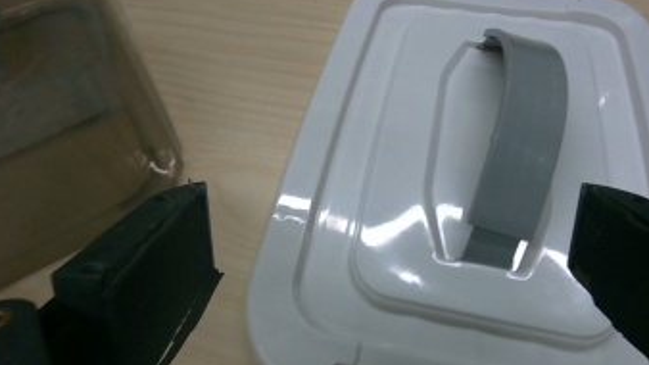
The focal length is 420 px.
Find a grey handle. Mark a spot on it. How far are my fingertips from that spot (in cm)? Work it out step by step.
Where the fingertips would meet: pixel (387, 197), depth ≈ 11.2 cm
Grey handle: pixel (523, 148), depth ≈ 14.7 cm
Ahead = object depth - fingertip depth = 14.7 - 11.2 = 3.5 cm
Right of the fingertips ≈ 5.1 cm
Down from the fingertips ≈ -1.5 cm
Straight-line distance = √(ahead² + right² + down²) = √(3.5² + 5.1² + (-1.5)²) = 6.4 cm
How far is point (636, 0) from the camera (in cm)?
25.6
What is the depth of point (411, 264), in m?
0.16
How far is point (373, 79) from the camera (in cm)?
21.4
